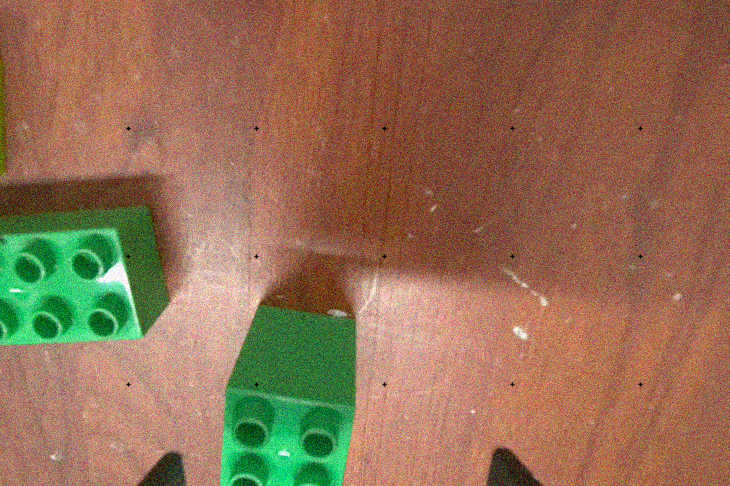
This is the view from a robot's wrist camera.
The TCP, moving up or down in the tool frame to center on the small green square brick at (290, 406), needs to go 0.004 m up.
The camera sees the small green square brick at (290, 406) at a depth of 0.106 m.
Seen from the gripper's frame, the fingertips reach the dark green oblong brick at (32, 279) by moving 0.083 m left, 0.024 m up and 0.036 m forward.
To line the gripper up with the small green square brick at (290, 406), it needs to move 0.013 m left.
